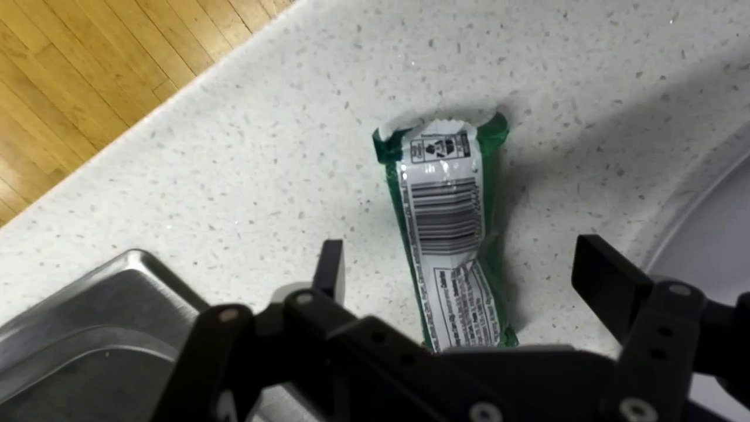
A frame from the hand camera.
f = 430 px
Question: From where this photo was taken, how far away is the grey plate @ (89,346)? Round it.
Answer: 10 in or so.

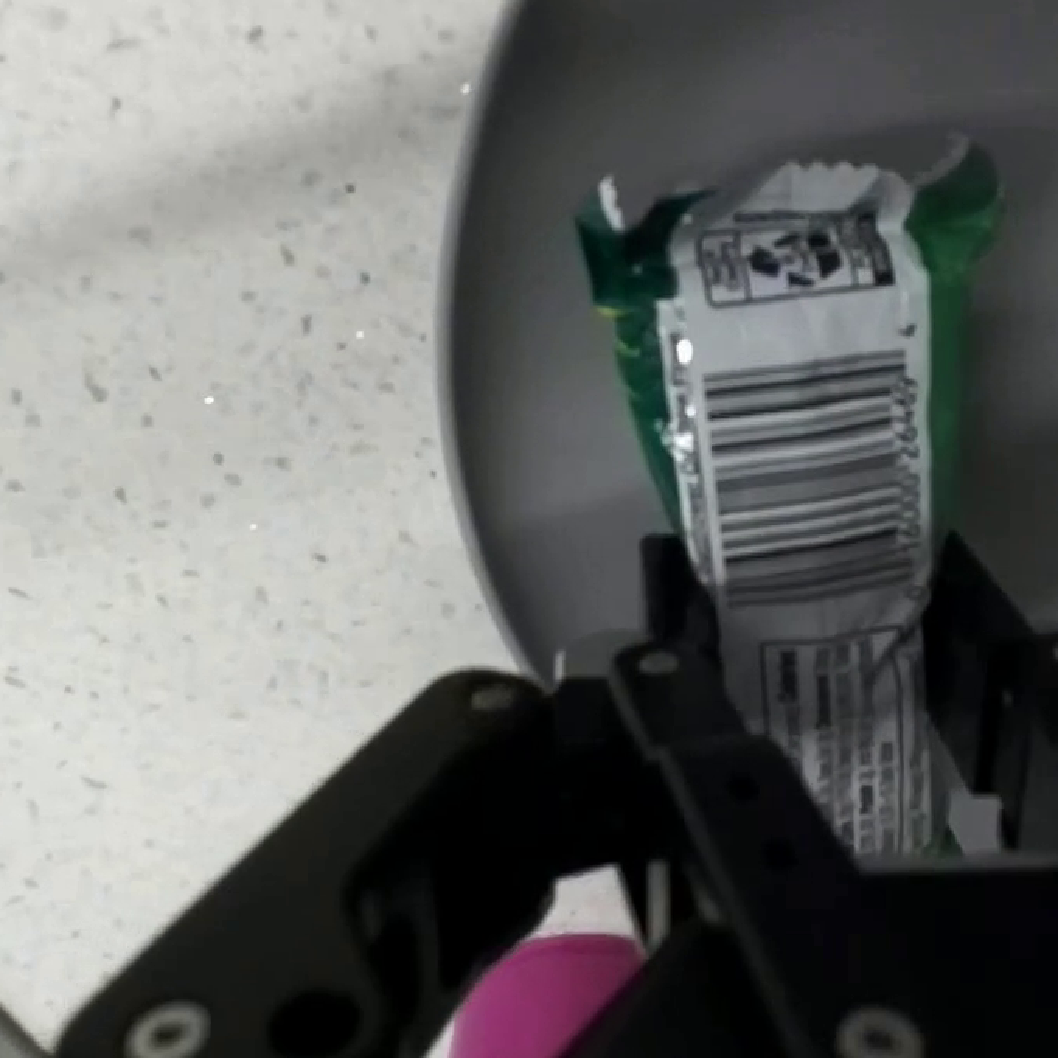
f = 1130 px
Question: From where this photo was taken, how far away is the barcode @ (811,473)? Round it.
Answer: 6 in or so.

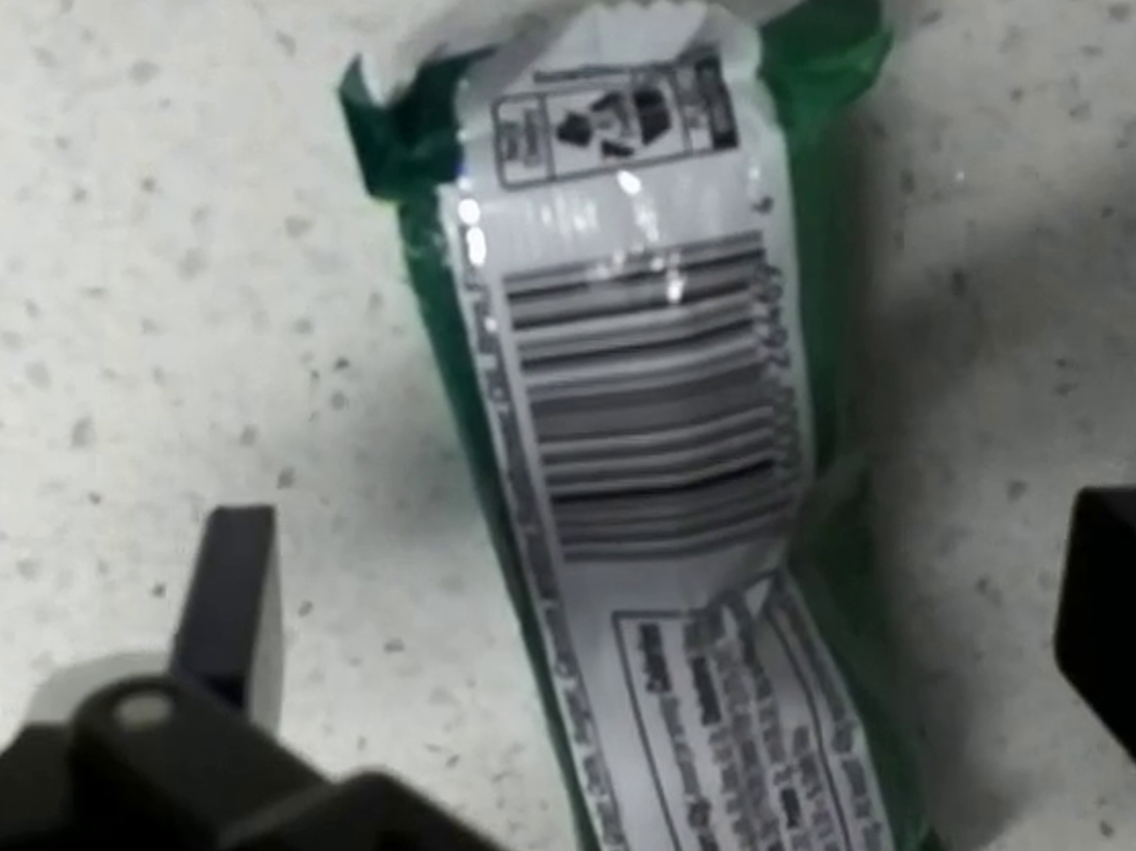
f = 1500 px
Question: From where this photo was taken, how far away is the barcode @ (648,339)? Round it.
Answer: 6 in or so.

